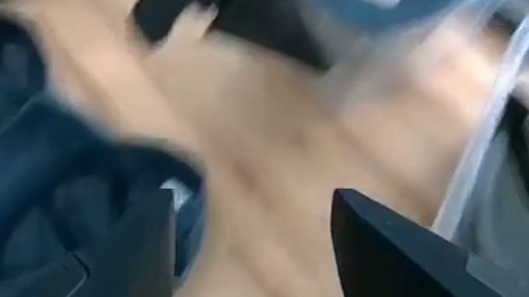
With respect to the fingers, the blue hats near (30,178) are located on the left.
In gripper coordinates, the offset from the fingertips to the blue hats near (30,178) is 18.7 cm to the left, 15.5 cm down and 34.1 cm forward.
